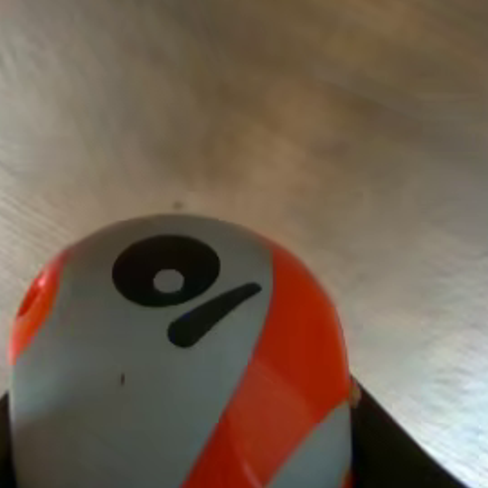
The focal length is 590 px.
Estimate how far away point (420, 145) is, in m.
0.120
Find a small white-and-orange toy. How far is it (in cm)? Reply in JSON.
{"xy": [181, 360], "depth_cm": 6.6}
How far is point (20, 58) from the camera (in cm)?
13.6
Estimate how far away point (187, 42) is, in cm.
12.4
